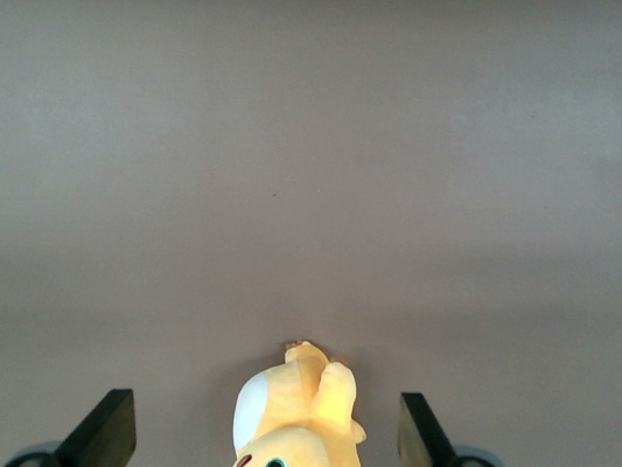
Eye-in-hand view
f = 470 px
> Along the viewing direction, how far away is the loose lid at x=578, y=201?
I can't spot any loose lid.
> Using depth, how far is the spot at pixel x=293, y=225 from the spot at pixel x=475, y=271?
Around 0.217 m.
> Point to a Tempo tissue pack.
There isn't a Tempo tissue pack in this view.
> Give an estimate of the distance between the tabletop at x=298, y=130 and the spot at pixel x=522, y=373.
~0.389 m
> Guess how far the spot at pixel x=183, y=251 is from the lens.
0.536 m or so.
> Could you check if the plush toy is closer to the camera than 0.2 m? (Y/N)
N
